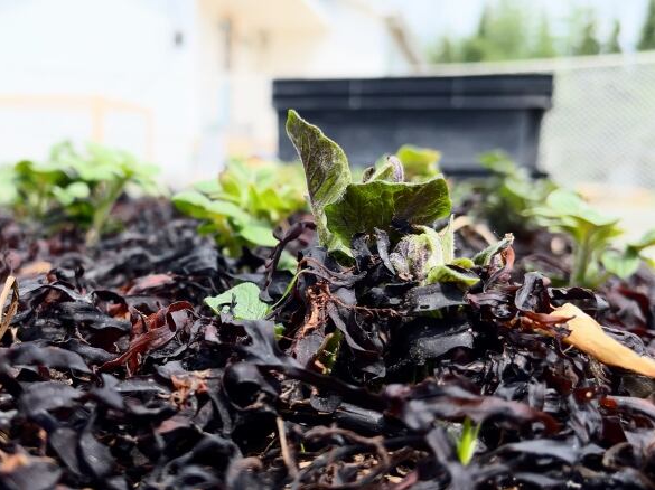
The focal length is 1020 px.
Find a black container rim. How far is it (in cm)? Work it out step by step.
Pixel: (417, 86)
Edge pixels: (273, 88), (551, 84)
Apparent size = √((551 - 273)² + (88 - 84)²) = 278 px
Physical size ≈ 42.9 cm
Depth = focal length × physical size / apparent size = 1020 × 42.9 / 278 = 157.4 cm
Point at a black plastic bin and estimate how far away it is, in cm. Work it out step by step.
Pixel: (423, 116)
Edge pixels: (278, 112), (542, 116)
Apparent size = √((542 - 278)² + (116 - 112)²) = 264 px
Physical size ≈ 41.0 cm
Depth = focal length × physical size / apparent size = 1020 × 41.0 / 264 = 158.4 cm
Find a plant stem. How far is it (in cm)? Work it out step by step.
Pixel: (104, 211)
Edge pixels: (86, 246), (121, 179)
Apparent size = √((121 - 86)² + (246 - 179)²) = 76 px
Physical size ≈ 6.6 cm
Depth = focal length × physical size / apparent size = 1020 × 6.6 / 76 = 88.6 cm
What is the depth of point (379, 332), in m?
0.505
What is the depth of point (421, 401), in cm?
46.0
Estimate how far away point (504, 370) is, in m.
0.492
